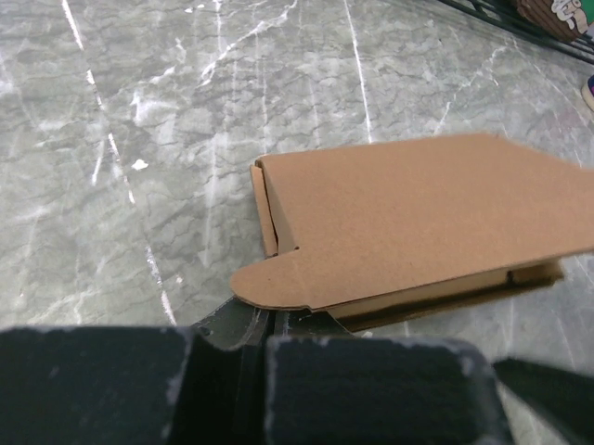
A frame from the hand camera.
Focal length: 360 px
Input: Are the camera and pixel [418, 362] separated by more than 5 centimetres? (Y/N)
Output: N
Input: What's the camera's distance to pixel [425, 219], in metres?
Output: 0.119
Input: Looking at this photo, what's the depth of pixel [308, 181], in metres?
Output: 0.149
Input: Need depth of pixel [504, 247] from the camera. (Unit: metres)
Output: 0.106
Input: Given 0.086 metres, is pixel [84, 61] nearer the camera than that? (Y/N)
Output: N
